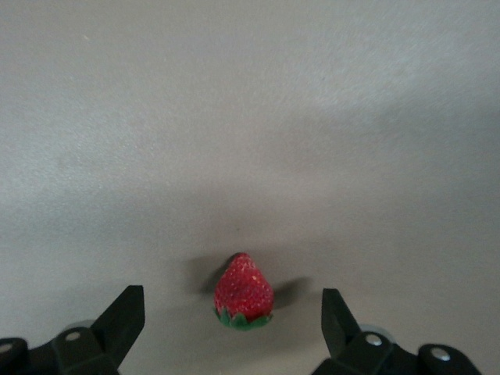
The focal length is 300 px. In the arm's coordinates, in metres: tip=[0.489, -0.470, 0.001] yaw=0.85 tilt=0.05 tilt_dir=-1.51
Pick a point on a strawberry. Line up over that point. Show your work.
Strawberry: pixel (244, 298)
Where the gripper would land: (233, 305)
Error right in the picture ≈ 0.007 m
Error up in the picture ≈ 0.012 m
Picture right, in the arm's axes = (cos(yaw), sin(yaw)) = (cos(0.85), sin(0.85)) = (0.660, 0.751)
Picture up, in the arm's axes = (-sin(yaw), cos(yaw)) = (-0.751, 0.660)
Move = error right × picture right + error up × picture up = 0.007 × (0.660, 0.751) + 0.012 × (-0.751, 0.660) = (-0.004, 0.013) m
Goal = tip + move = (0.489, -0.470) + (-0.004, 0.013) = (0.485, -0.457) m
Length of the move = √((-0.004)² + 0.013²) = 0.014 m
Lined up to begin with (within 0.02 m)? 0.014 < 0.02, so yes
